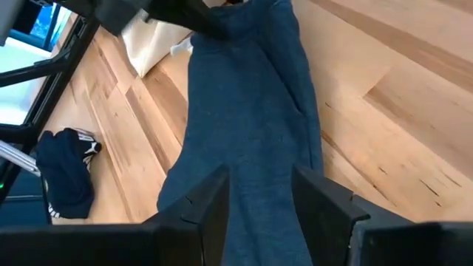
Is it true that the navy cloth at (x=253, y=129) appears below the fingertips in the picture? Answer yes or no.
no

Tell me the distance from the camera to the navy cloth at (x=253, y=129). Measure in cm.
23.8

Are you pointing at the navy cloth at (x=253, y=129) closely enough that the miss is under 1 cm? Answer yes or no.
no

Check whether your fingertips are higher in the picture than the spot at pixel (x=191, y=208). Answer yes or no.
yes

